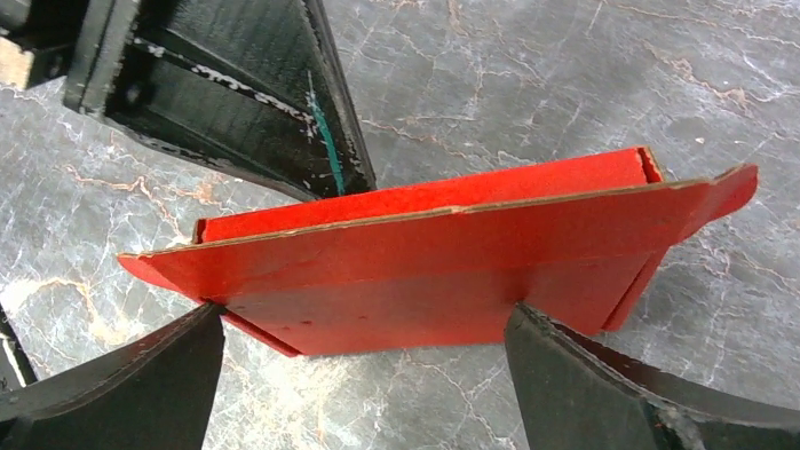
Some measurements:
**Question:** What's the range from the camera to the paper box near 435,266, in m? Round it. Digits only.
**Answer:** 0.12

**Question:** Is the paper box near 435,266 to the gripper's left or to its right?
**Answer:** right

